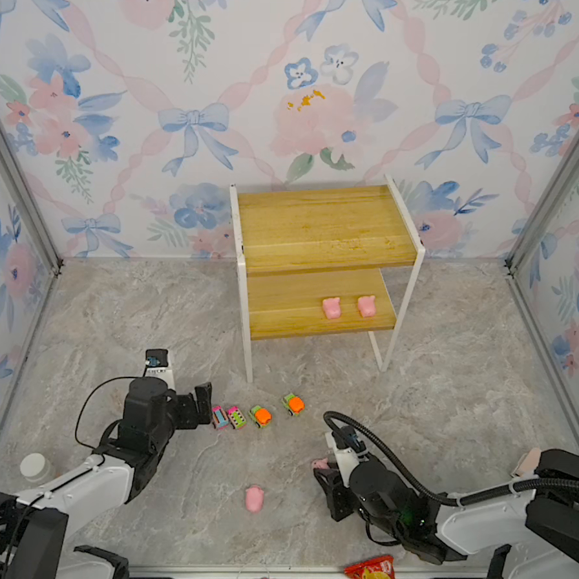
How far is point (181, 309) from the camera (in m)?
1.132
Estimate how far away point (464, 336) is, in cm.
108.1
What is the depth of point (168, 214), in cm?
115.4
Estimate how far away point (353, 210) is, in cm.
84.4
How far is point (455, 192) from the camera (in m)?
1.103
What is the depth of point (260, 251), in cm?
78.2
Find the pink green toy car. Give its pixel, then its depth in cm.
(238, 420), 92.4 cm
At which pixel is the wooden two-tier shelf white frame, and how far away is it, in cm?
(311, 258), 77.3 cm
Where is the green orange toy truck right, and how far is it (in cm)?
(294, 404), 94.6 cm
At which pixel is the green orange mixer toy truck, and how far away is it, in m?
(260, 415), 0.931 m
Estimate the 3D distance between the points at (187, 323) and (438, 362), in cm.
56.3
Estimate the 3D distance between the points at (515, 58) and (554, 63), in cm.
7.5
